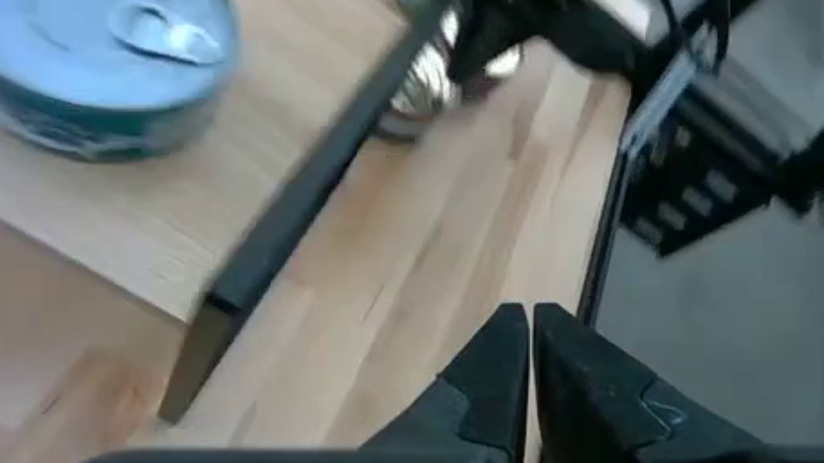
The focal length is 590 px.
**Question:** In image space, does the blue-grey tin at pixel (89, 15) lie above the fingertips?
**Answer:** yes

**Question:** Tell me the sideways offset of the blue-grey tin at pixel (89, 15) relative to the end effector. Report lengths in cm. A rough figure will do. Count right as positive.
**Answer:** -14

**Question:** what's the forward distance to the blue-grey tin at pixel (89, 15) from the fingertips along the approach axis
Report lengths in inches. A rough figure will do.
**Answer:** 4

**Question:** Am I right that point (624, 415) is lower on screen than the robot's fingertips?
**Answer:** yes

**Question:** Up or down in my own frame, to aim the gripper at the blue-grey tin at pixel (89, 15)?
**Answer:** up

